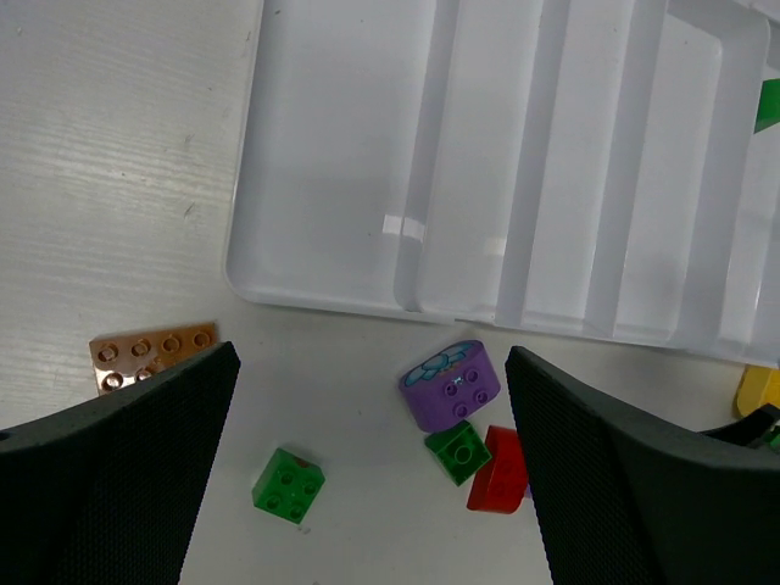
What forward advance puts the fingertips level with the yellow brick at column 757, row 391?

About 5.0 inches

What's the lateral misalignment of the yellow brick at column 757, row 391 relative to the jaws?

Right by 13.3 inches

